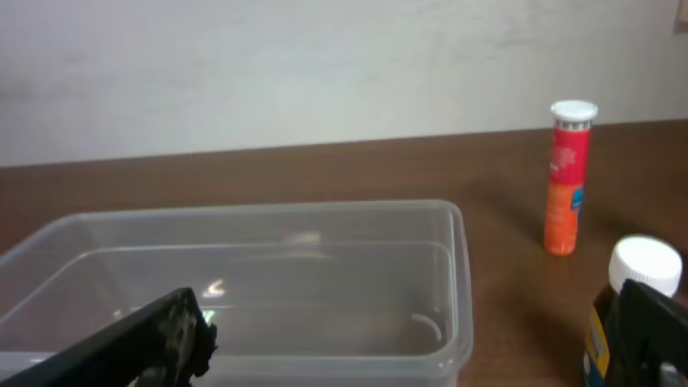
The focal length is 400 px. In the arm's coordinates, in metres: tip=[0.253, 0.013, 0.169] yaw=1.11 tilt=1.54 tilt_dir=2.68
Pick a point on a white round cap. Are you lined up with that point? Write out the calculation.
White round cap: pixel (646, 262)
Where the gripper would land if lowered straight down: below the picture
Error right in the picture: about 0.116 m
Error up in the picture: about 0.083 m
Picture right, in the arm's axes = (cos(yaw), sin(yaw)) = (cos(1.11), sin(1.11)) = (0.445, 0.896)
Picture up, in the arm's axes = (-sin(yaw), cos(yaw)) = (-0.896, 0.445)
Move = error right * picture right + error up * picture up = 0.116 * (0.445, 0.896) + 0.083 * (-0.896, 0.445) = (-0.023, 0.141) m
Goal = tip + move = (0.253, 0.013) + (-0.023, 0.141) = (0.230, 0.154) m
Length of the move = sqrt((-0.023)^2 + 0.141^2) = 0.143 m
Lined up (within 0.02 m)? 0.143 >= 0.02, so no
